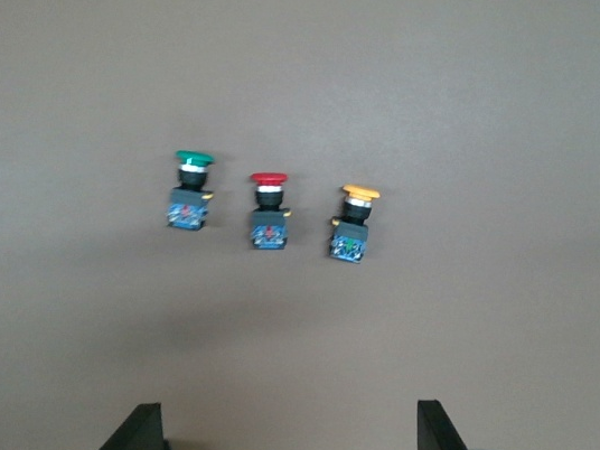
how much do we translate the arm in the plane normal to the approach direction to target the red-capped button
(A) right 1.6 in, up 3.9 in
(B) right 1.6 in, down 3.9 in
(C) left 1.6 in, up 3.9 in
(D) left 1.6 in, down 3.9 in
(C) left 1.6 in, up 3.9 in
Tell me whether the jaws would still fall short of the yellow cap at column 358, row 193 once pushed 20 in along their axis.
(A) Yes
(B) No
(B) No
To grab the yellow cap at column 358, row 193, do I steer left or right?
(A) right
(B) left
(A) right
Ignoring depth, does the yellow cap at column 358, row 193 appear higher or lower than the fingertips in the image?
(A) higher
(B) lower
(A) higher
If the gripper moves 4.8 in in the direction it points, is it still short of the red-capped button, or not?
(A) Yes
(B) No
(A) Yes
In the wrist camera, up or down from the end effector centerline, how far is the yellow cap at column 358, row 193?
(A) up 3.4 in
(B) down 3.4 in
(A) up 3.4 in
